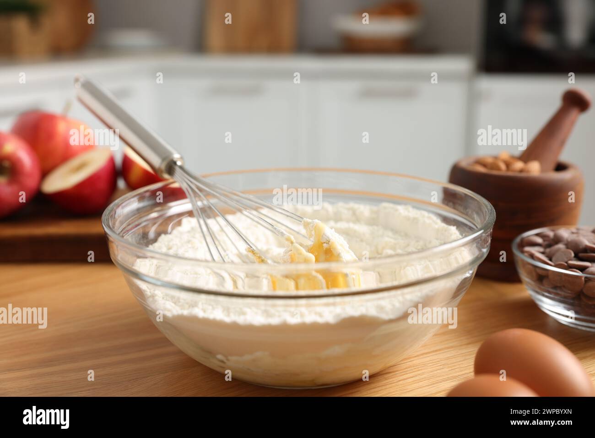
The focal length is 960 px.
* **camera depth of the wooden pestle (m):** 0.717
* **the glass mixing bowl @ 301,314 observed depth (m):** 0.516
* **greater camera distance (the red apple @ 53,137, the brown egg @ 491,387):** red apple
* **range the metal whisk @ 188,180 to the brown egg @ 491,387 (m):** 0.229
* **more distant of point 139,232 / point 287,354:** point 139,232
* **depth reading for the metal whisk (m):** 0.599
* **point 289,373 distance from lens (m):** 0.532
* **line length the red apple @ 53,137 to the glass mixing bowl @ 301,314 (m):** 0.406
